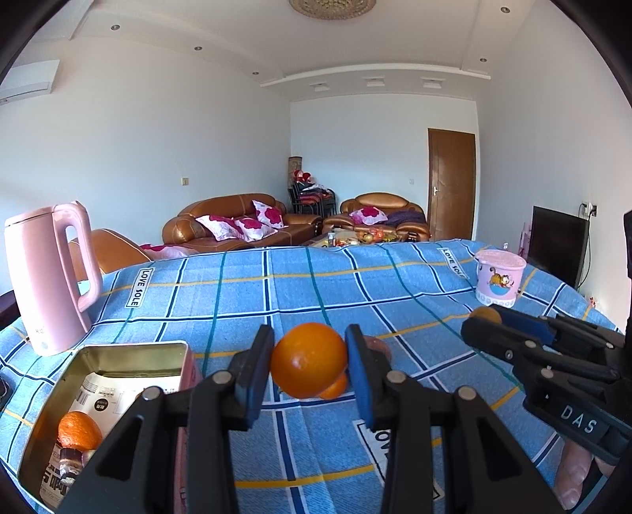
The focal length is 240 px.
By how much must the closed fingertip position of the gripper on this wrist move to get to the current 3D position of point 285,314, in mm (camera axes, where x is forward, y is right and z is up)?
(201, -33, -27)

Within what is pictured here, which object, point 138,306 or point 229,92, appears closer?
point 138,306

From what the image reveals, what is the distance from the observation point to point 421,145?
3473mm

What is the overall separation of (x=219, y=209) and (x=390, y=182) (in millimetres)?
2895

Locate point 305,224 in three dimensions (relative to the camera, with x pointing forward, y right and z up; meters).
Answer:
(3.335, -0.051, 0.639)

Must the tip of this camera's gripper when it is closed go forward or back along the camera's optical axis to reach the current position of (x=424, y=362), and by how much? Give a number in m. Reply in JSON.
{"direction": "forward", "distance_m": 0.102}

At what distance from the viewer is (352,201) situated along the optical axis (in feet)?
12.568

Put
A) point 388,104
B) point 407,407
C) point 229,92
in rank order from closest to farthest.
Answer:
point 407,407, point 229,92, point 388,104

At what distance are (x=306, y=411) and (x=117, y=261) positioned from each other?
3.587 feet

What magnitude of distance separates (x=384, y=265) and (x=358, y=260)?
51mm

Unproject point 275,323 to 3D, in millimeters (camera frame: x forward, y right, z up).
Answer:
(315, -45, -70)

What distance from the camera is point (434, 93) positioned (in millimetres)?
2954

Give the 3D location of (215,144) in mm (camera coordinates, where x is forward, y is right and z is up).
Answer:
(2695, -1225, 1654)

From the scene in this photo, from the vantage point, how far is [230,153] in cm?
297.2

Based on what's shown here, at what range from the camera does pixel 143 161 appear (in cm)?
184.3

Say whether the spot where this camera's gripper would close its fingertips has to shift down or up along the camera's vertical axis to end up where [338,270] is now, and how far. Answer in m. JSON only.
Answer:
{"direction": "up", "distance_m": 0.034}

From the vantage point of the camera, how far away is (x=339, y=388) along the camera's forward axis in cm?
19.2

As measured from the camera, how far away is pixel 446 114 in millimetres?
3083

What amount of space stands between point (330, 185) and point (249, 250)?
417.1 cm

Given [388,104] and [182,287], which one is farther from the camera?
[388,104]

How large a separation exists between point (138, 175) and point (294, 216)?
2308mm

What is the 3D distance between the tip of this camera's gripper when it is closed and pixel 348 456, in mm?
108

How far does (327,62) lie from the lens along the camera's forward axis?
258.9 cm

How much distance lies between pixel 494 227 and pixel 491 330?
159.55 inches

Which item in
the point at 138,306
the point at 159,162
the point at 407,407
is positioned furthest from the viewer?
the point at 159,162

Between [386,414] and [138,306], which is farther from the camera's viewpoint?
[138,306]

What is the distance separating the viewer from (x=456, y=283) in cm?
40.8
